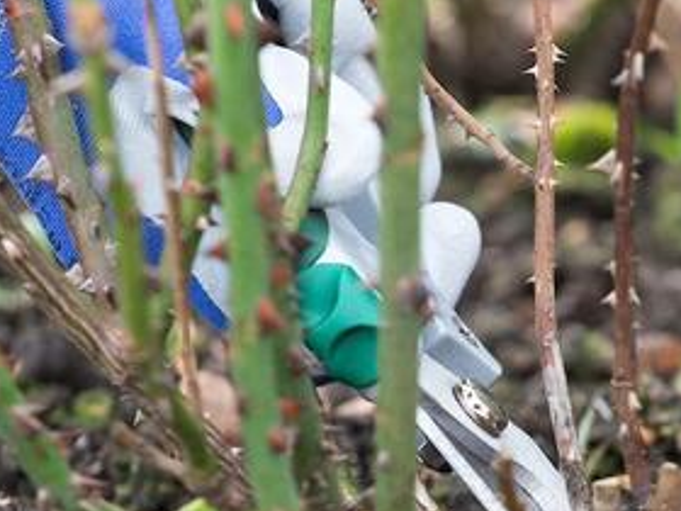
[INFO] the green handle near (336, 310) depth value (centimeters): 77.7
[INFO] estimated depth of the twig near (173, 200) (centimeters): 69.8
[INFO] object width the green handle near (336, 310) (centimeters): 2.0
